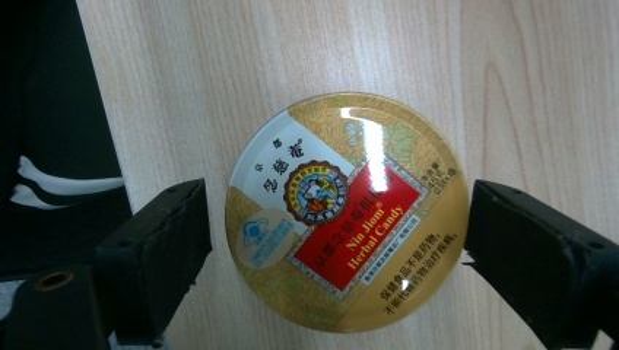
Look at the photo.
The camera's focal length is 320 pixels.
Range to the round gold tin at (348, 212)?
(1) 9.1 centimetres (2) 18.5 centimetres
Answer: (1)
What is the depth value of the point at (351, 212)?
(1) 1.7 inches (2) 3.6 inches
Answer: (2)
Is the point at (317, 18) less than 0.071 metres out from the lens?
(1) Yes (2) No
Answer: (2)
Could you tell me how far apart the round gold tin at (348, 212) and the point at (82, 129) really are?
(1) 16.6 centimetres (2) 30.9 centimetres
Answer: (1)
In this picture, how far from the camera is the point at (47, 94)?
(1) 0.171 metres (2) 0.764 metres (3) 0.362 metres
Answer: (1)
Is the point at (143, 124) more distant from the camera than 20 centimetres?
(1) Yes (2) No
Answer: (2)
